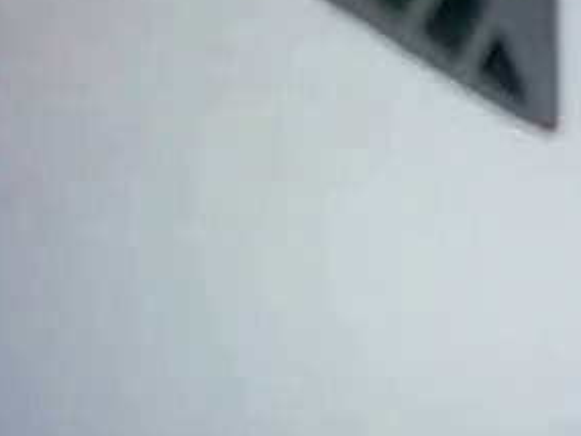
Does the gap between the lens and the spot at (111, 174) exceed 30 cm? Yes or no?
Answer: No
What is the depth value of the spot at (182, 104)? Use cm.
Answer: 19.6 cm
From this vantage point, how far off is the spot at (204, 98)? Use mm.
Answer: 196 mm
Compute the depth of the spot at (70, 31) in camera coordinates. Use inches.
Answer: 7.7 in
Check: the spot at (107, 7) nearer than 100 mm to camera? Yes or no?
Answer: No
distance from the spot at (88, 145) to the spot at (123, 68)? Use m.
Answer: 0.018 m
